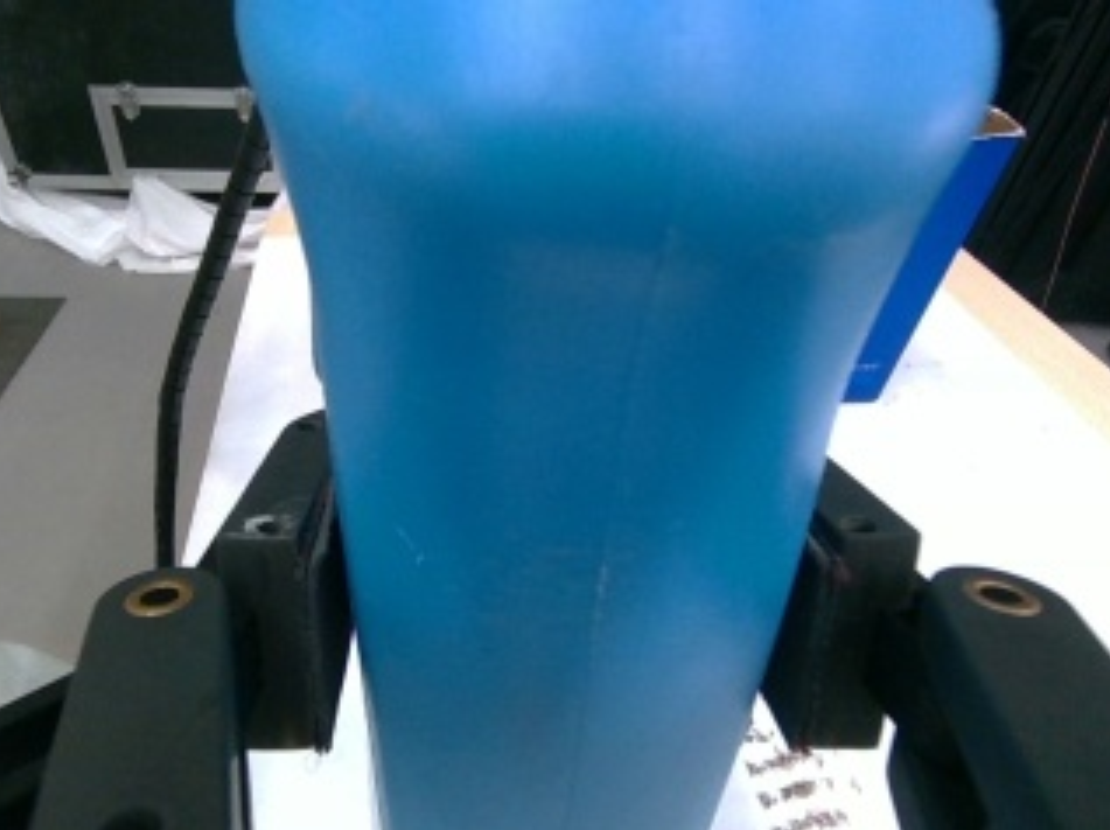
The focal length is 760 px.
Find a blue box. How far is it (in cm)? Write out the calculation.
Location: (964, 197)
Edge pixels: (851, 400), (1006, 118)
Size in pixels = √((1006 − 851)² + (400 − 118)²) = 322 px
Real size ≈ 15.9 cm
Distance = focal length × real size ÷ size in pixels = 760 × 15.9 ÷ 322 = 37.5 cm
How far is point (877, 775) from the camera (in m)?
0.280
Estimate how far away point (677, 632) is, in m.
0.068
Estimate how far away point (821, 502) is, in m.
0.083
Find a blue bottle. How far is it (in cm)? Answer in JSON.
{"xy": [614, 183], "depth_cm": 4.4}
